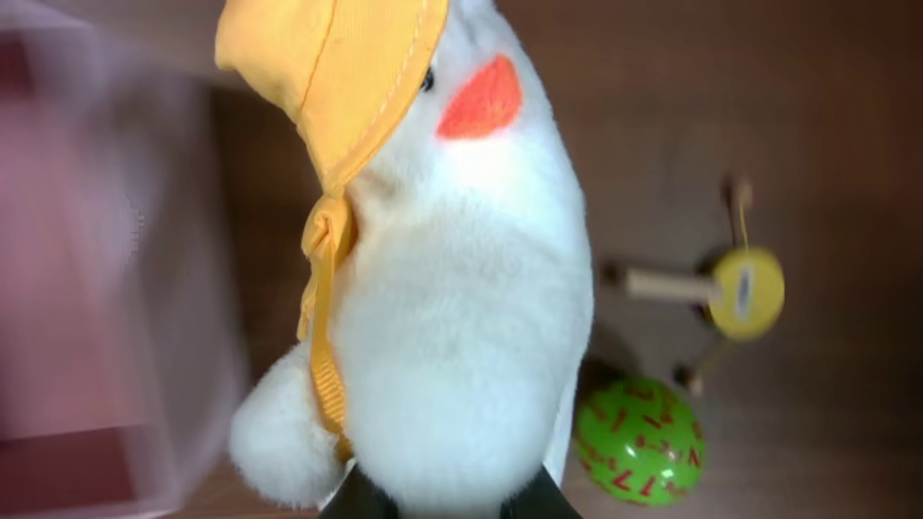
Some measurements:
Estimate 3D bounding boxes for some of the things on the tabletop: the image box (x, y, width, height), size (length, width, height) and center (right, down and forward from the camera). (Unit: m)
- green ball: [575, 378, 130, 128], [0.057, 0.051, 0.069], [0.087, 0.088, 0.251] m
- yellow rattle drum: [623, 182, 162, 212], [0.094, 0.085, 0.017], [0.150, 0.017, 0.274] m

